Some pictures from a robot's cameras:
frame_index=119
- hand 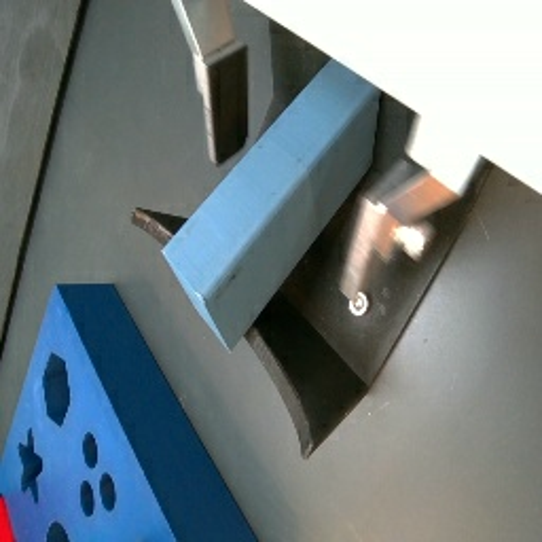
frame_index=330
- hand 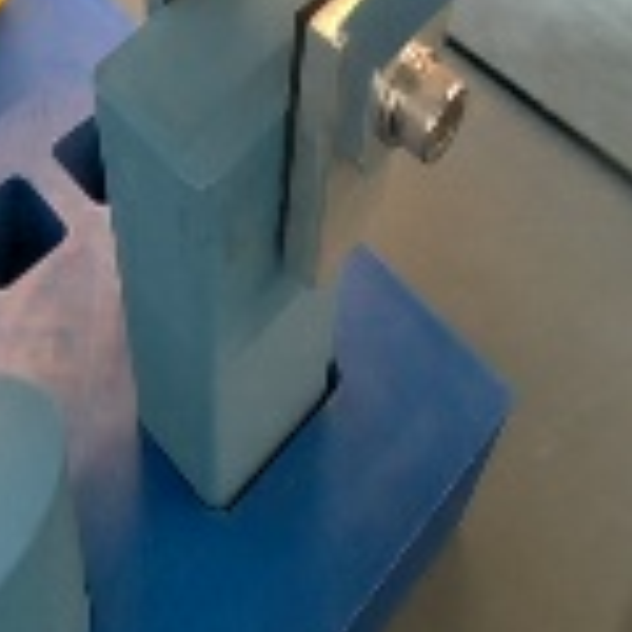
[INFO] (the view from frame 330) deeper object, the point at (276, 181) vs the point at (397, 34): The point at (276, 181)
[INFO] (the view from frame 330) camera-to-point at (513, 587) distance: 230 mm
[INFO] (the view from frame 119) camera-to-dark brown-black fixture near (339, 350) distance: 178 mm
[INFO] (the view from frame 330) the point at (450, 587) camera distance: 227 mm
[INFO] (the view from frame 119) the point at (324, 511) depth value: 189 mm
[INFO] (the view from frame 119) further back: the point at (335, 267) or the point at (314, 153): The point at (335, 267)
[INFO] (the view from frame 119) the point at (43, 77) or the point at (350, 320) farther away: The point at (43, 77)
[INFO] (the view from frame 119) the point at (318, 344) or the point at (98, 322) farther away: The point at (98, 322)
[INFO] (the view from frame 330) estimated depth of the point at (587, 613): 230 mm
